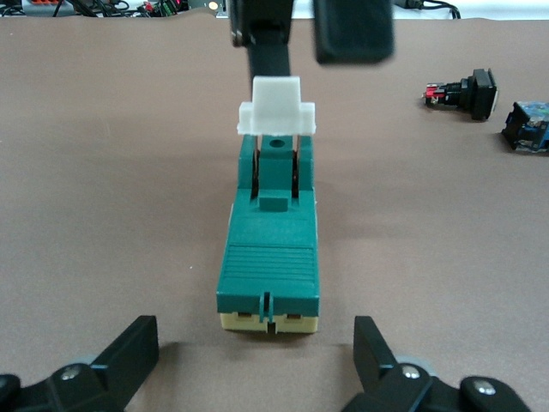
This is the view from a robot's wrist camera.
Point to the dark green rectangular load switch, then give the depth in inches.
270,245, 6in
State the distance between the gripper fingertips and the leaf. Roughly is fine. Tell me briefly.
I don't see the leaf anywhere in the frame.
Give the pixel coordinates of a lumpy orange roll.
I can't spot any lumpy orange roll.
